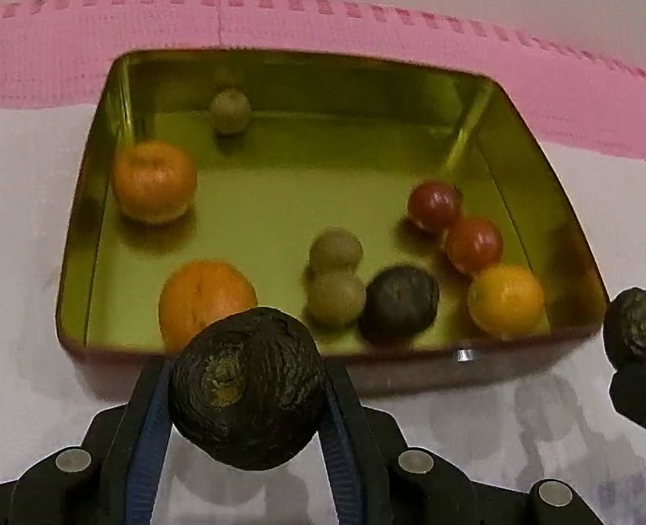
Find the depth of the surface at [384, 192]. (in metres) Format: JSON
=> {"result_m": 0.280}
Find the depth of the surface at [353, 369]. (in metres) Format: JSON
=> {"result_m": 0.184}
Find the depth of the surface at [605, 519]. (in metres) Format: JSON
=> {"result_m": 0.196}
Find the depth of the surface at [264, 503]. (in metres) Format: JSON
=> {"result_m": 0.176}
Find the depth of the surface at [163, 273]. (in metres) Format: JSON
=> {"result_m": 0.221}
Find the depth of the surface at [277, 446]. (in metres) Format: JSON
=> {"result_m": 0.100}
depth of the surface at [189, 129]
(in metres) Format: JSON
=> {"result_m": 0.277}
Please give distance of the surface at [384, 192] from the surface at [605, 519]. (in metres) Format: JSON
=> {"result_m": 0.229}
